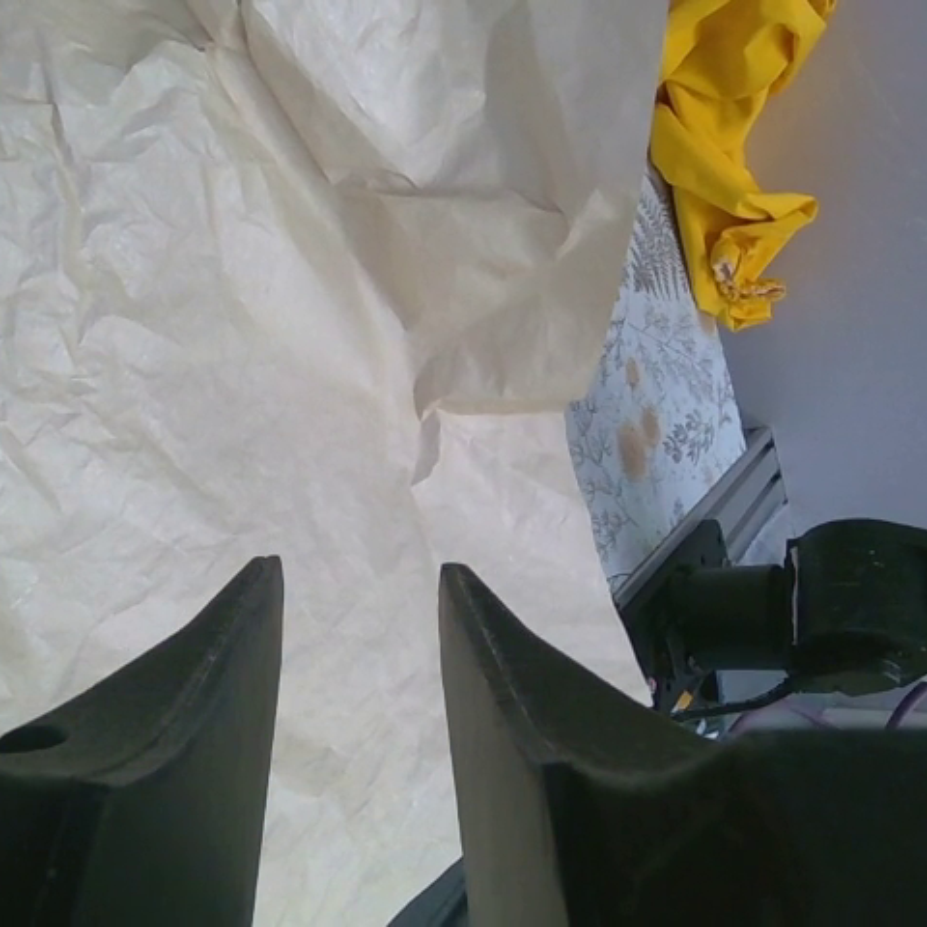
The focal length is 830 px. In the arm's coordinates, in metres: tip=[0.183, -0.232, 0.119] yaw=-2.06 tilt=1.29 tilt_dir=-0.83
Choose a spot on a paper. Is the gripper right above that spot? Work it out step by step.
Paper: at (80, 294)
Going straight down, the gripper lands at: (58, 613)
Error right in the image ≈ -0.005 m, ignoring height (the point only appears right of the landing spot because of the viewpoint)
Error up in the image ≈ 0.089 m
Image right, in the arm's axes = (cos(yaw), sin(yaw)) = (cos(-2.06), sin(-2.06)) = (-0.470, -0.883)
Image up, in the arm's axes = (-sin(yaw), cos(yaw)) = (0.883, -0.470)
Move = error right × image right + error up × image up = -0.005 × (-0.470, -0.883) + 0.089 × (0.883, -0.470) = (0.081, -0.037) m
Target = tip + move = (0.183, -0.232) + (0.081, -0.037) = (0.264, -0.269) m
Distance to move = √(0.081² + (-0.037)²) = 0.089 m
Lined up (within 0.02 m)? 0.089 ≥ 0.02, so no
